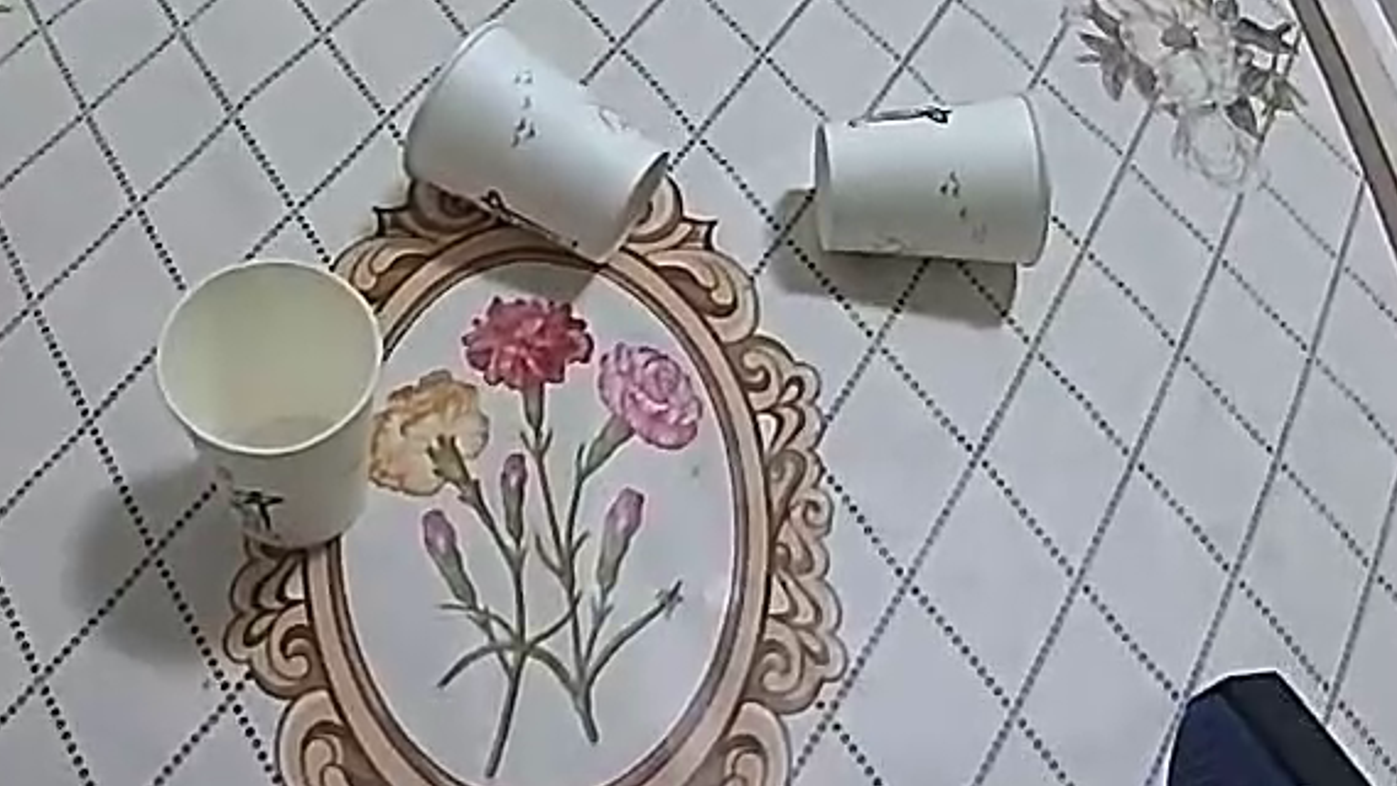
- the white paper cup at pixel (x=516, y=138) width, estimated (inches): 2.3
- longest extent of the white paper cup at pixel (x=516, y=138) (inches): 3.8
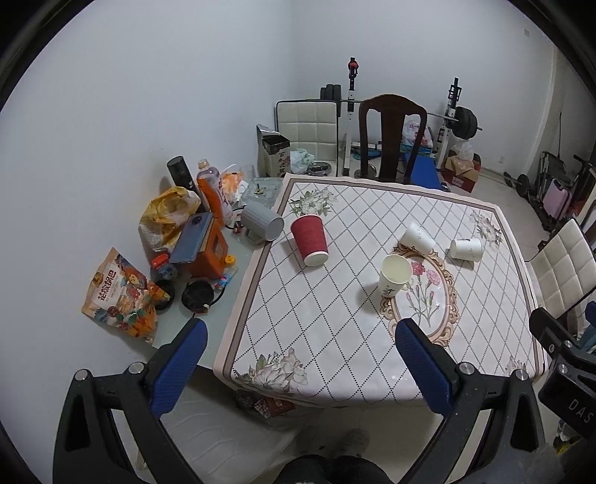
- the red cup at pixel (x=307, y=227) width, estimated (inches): 2.9
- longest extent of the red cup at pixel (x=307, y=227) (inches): 5.1
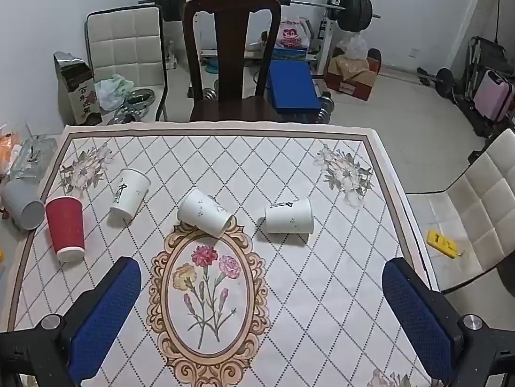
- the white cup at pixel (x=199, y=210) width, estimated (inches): 2.3
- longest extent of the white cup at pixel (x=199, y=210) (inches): 3.6
